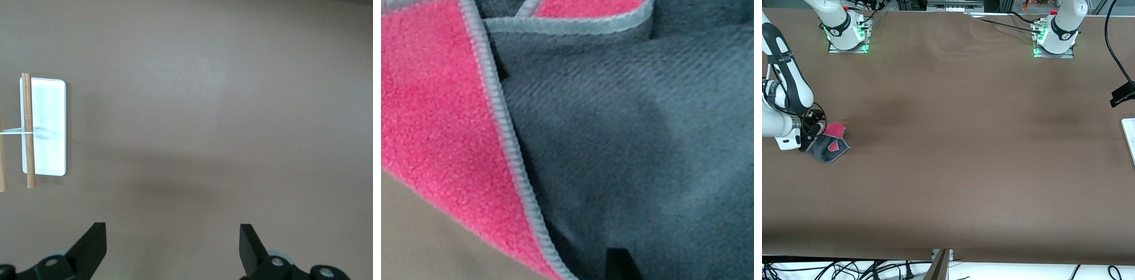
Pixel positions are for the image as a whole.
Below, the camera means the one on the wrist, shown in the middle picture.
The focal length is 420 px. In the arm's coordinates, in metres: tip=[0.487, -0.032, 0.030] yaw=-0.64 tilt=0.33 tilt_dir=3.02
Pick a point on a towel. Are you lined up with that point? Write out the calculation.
Towel: at (643, 112)
Going straight down, the gripper lands at: (512, 211)
Error right in the picture ~ 0.054 m
Error up in the picture ~ 0.059 m
Picture right, in the arm's axes = (cos(yaw), sin(yaw)) = (cos(-0.64), sin(-0.64)) = (0.802, -0.597)
Picture up, in the arm's axes = (-sin(yaw), cos(yaw)) = (0.597, 0.802)
Move = error right * picture right + error up * picture up = 0.054 * (0.802, -0.597) + 0.059 * (0.597, 0.802) = (0.079, 0.015) m
Goal = tip + move = (0.487, -0.032) + (0.079, 0.015) = (0.566, -0.017) m
Length of the move = sqrt(0.079**2 + 0.015**2) = 0.080 m
Lined up (within 0.02 m)? 0.080 >= 0.02, so no
